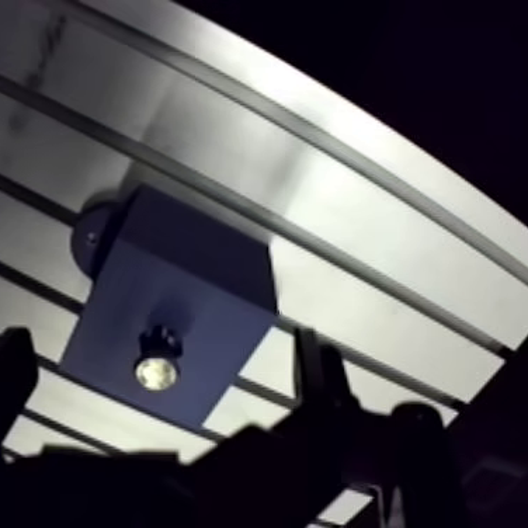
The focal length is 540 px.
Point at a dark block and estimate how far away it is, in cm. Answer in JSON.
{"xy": [186, 274], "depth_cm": 21.4}
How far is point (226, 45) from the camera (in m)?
0.24
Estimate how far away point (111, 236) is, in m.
0.26
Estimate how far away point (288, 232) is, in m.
0.29
